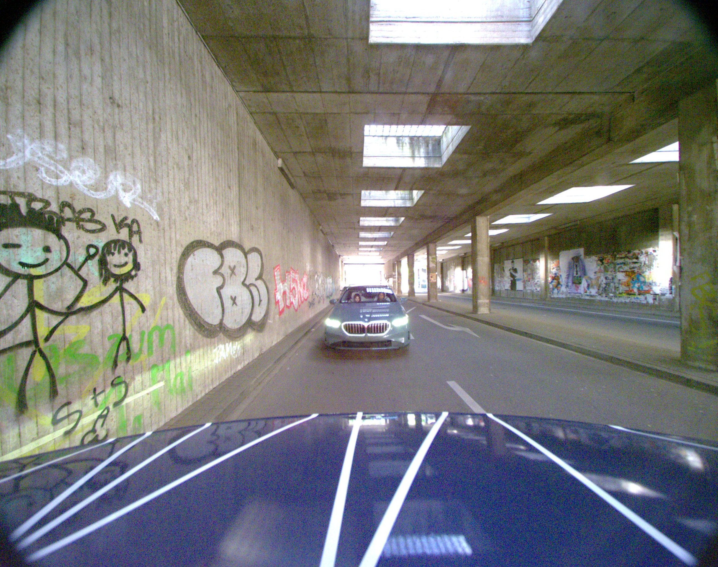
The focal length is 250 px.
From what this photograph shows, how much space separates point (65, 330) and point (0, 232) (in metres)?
0.72

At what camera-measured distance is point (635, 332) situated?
24.3 ft

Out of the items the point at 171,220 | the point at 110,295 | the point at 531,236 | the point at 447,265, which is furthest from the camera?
the point at 447,265

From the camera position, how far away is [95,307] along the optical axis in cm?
206

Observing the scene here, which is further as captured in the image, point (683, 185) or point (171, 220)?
point (683, 185)

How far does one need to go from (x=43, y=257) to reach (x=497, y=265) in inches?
1077

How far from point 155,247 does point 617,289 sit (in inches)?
731

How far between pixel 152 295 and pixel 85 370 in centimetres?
87

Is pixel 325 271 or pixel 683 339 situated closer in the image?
pixel 683 339

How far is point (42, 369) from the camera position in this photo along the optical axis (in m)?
1.70

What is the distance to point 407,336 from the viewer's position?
207 inches

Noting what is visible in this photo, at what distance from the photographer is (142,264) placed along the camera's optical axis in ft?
8.29

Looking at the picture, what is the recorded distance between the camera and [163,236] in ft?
9.16

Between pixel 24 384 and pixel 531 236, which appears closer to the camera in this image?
pixel 24 384

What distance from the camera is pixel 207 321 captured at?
3.56 metres

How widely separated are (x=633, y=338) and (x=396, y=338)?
22.1 feet

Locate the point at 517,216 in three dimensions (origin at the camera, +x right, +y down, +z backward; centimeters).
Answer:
(785, -352, -1265)

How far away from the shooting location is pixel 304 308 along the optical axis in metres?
10.0

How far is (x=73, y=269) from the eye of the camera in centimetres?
192

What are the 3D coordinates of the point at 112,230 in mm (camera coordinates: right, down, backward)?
(-2171, -487, -2208)

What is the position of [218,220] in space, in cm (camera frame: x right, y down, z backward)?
(-219, -101, -387)

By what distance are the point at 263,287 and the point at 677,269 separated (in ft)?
24.0

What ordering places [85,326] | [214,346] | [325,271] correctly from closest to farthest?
[85,326] → [214,346] → [325,271]
